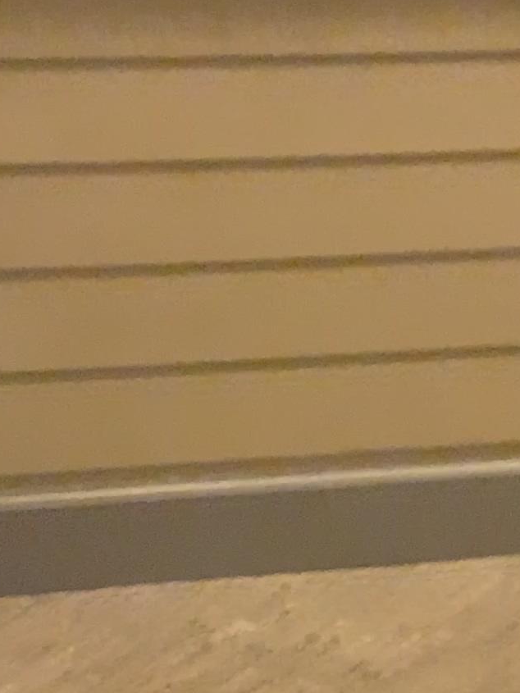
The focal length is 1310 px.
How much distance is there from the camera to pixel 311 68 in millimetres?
3990

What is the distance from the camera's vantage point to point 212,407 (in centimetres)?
392

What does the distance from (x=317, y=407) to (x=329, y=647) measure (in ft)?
4.65

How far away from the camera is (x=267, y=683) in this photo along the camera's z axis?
7.67 ft

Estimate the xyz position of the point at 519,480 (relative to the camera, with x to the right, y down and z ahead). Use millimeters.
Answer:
(795, 411, 3971)

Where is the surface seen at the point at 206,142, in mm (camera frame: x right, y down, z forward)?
(-158, -602, 3944)

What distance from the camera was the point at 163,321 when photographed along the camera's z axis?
3912mm

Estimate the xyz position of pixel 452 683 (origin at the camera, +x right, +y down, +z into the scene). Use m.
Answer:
(0.33, 0.58, 2.23)

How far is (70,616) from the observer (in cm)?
318

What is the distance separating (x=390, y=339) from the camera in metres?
4.00

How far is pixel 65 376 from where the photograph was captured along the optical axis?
3.87 metres

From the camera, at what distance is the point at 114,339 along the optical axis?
3.89 m

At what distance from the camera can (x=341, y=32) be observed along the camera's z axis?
4.01m
